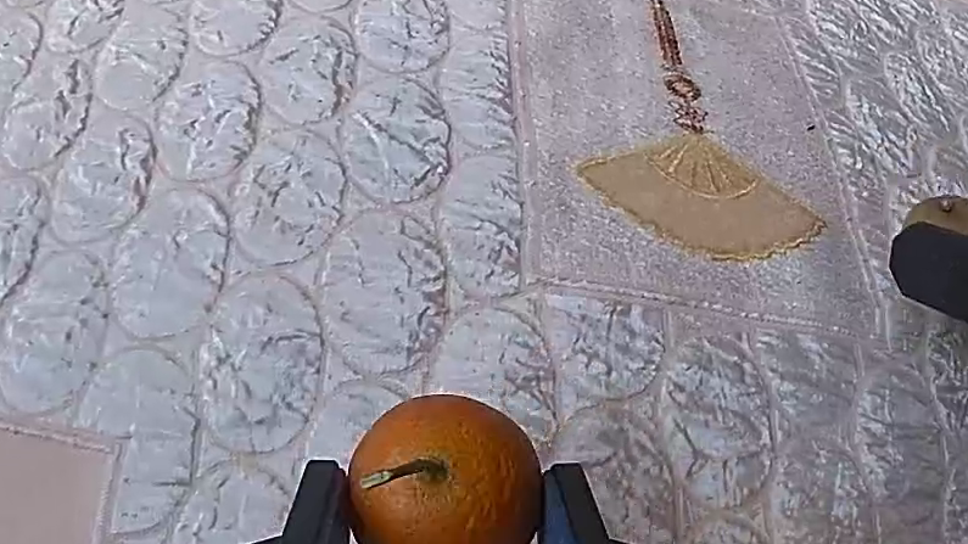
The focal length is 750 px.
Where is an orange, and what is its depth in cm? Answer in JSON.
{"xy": [446, 483], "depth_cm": 10.8}
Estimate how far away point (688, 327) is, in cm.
18.6
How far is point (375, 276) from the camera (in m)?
0.184
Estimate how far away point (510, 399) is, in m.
0.173
